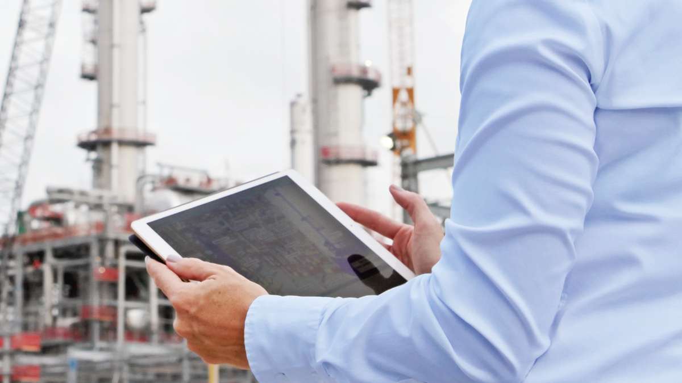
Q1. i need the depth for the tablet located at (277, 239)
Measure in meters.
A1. 0.955

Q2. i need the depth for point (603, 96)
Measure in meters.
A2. 0.737

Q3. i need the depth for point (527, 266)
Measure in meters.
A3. 0.708

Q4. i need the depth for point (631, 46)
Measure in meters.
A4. 0.749

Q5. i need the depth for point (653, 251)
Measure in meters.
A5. 0.742

